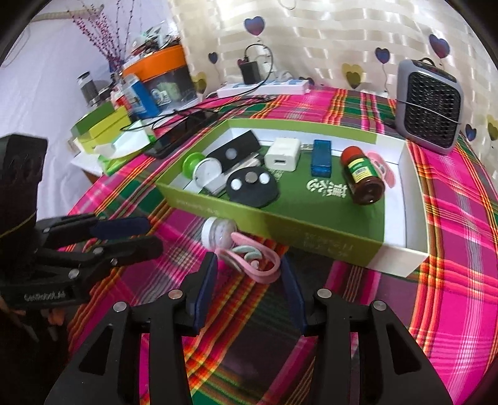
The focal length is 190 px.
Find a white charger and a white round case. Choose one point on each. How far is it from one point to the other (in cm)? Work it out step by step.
White charger: pixel (282, 155), depth ≈ 18.8 cm
White round case: pixel (217, 233), depth ≈ 13.8 cm
Difference in the image plane ≈ 9.3 cm
Depth difference = 18.8 - 13.8 = 5.0 cm
Total distance = √(difference in the image plane² + depth difference²) = √(9.3² + 5.0²) = 10.6 cm
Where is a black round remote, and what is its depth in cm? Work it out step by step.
Position in the image: (252, 187)
Opposite edges: (227, 179), (279, 192)
Span in the image = √((279 - 227)² + (192 - 179)²) = 54 px
True span ≈ 4.9 cm
Distance from the camera = focal length · true span / span in the image = 190 · 4.9 / 54 = 17.2 cm
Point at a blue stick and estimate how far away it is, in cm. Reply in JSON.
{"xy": [321, 157], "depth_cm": 18.2}
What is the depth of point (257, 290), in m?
0.13
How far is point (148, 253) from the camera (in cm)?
12.1
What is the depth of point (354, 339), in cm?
8.7
